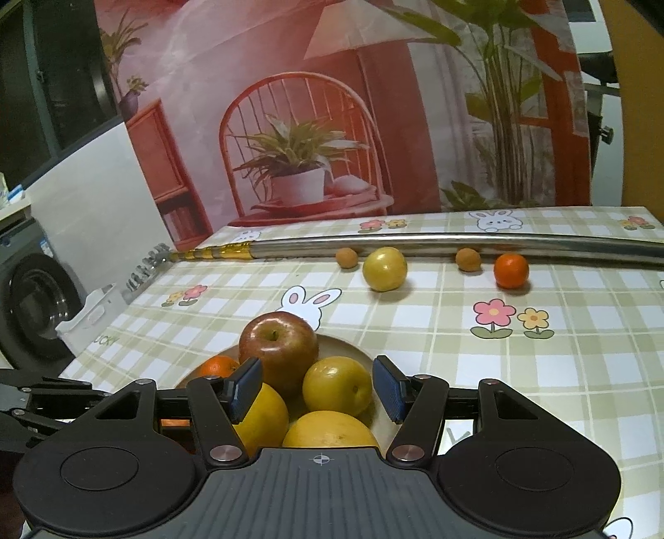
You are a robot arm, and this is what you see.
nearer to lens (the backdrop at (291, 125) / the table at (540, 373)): The table.
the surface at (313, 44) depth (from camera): 22.2 in.
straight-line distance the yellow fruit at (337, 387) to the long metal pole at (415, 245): 9.9 in.
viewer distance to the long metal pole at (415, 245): 15.5 in.
